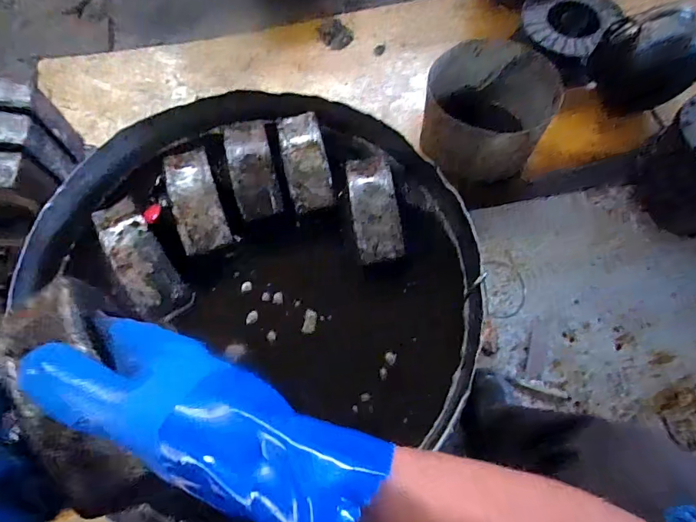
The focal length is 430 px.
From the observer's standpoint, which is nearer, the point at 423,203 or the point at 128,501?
the point at 128,501

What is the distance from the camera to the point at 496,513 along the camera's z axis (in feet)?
0.777

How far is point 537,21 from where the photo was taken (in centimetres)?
110.7

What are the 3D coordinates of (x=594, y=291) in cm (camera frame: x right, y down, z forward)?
(55.4, 6.8, 97.1)

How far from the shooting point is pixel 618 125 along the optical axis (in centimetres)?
110.5

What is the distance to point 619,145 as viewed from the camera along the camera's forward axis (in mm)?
1048

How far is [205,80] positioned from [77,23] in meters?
0.472

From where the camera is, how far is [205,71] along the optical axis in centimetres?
120.5

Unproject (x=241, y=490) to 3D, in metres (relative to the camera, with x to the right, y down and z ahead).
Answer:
(-0.050, 0.107, 0.202)

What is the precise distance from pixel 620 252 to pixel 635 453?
75.0 centimetres

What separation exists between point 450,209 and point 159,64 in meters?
1.030

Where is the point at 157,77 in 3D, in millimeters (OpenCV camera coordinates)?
(-532, -514, 1208)

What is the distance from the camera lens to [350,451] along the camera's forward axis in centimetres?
23.1

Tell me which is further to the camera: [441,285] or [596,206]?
[596,206]

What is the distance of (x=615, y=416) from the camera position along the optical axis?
877 millimetres

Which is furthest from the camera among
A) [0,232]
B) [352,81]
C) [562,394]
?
[352,81]

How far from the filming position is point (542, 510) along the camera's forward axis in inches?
9.71

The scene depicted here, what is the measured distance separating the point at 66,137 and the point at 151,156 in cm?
25.6

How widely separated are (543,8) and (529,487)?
48.84 inches

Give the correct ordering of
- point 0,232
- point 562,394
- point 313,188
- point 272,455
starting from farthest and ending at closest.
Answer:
point 562,394
point 0,232
point 313,188
point 272,455

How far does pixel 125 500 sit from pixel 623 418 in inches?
37.25

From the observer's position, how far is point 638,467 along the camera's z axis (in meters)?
0.336
